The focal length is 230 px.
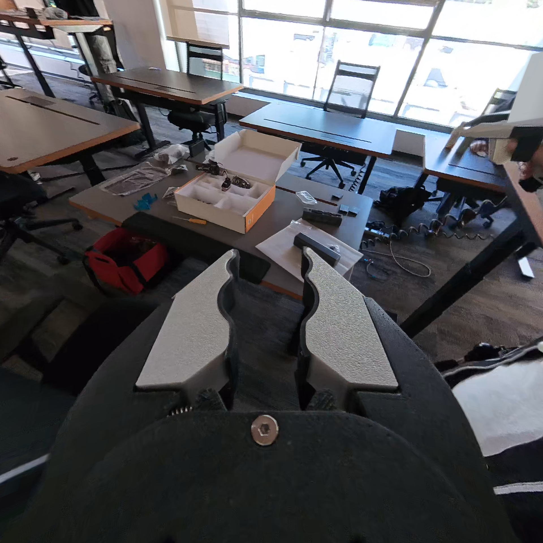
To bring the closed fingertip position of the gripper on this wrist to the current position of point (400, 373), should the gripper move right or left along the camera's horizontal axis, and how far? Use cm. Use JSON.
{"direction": "right", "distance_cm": 3.8}

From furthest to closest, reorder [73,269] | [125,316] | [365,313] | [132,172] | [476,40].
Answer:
[476,40] → [73,269] → [132,172] → [125,316] → [365,313]

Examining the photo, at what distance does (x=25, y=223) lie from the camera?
160.7 centimetres

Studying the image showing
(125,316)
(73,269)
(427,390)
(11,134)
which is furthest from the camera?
(73,269)

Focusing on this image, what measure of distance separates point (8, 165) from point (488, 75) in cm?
447.0

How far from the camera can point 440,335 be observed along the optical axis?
1.457 m

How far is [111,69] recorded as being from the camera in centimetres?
291.1

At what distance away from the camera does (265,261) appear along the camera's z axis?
31.83 inches

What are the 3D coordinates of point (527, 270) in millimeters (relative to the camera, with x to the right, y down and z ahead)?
(2096, -8, 1863)

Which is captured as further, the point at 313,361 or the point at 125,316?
the point at 125,316

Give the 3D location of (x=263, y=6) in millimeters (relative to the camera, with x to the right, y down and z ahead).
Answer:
(-106, -3502, 3006)

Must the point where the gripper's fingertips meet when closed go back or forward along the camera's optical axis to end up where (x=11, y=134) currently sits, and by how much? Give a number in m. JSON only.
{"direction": "forward", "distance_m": 1.096}

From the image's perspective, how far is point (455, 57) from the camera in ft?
8.744

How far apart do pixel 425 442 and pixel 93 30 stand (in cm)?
392.7

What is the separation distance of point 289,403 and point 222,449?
4.198ft

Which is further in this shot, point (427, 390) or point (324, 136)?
point (324, 136)

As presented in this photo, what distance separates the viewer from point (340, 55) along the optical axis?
303.7 cm

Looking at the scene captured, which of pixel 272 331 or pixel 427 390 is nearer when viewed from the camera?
pixel 427 390

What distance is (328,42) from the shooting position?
3003 millimetres

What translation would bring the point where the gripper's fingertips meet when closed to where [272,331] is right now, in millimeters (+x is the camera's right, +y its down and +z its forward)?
(5, 383, 1251)

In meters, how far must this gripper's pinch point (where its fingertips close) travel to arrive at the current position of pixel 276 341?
1.286

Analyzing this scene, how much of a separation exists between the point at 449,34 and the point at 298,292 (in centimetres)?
379.9

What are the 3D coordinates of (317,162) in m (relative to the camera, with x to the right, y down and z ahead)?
(0.590, -1.403, 2.925)

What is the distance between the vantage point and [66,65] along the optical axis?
4.593m

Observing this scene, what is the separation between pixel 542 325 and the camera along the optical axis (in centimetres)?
156.0

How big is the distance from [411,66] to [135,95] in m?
3.236

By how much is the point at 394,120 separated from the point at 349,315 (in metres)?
4.192
